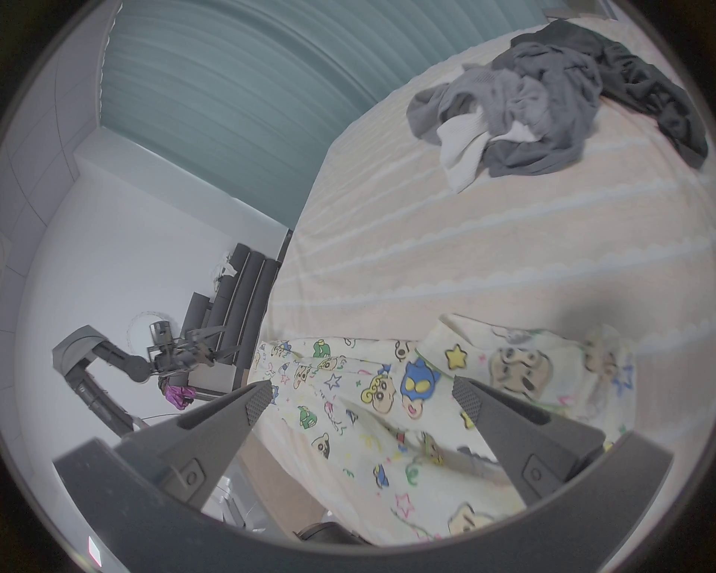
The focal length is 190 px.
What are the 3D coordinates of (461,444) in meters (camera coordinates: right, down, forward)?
(0.080, 0.121, 0.111)

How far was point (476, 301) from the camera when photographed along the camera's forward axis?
18.2cm

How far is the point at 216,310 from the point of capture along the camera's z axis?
1580 millimetres

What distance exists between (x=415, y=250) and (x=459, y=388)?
0.699 feet

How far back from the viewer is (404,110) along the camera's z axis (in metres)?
0.507

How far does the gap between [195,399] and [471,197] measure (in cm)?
246.6

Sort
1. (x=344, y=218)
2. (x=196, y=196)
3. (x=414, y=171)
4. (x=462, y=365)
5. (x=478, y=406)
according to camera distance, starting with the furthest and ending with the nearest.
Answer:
(x=196, y=196)
(x=344, y=218)
(x=414, y=171)
(x=462, y=365)
(x=478, y=406)

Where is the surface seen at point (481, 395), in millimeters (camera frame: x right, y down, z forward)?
(52, 46, 66)

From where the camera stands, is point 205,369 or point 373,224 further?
point 205,369

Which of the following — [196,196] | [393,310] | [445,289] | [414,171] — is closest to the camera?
[445,289]

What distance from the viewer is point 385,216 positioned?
349mm

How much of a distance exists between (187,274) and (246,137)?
139.4 cm

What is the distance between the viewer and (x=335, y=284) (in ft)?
1.252

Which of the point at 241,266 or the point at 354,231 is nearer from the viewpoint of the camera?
the point at 354,231

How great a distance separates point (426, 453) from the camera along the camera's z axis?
0.141 m

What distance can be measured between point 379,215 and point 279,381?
38.8cm

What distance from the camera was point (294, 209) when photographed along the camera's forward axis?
2.020 meters

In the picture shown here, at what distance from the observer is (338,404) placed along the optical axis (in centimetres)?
21.8

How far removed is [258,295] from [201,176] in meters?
1.418

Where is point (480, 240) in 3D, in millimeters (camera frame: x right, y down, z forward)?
(144, -54, 199)

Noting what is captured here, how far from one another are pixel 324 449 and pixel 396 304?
0.226 m

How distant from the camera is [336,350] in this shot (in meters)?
0.297

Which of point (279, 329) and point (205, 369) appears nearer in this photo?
point (279, 329)
